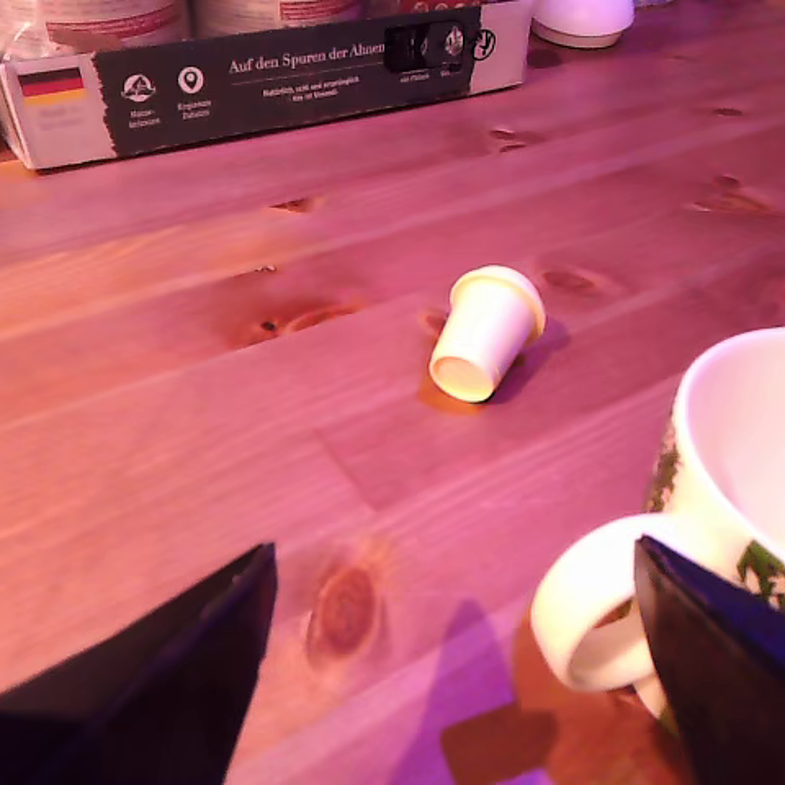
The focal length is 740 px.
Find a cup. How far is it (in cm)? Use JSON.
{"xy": [499, 318], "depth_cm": 26.3}
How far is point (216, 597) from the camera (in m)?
0.109
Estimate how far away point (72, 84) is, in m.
0.345
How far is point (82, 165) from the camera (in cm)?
37.5
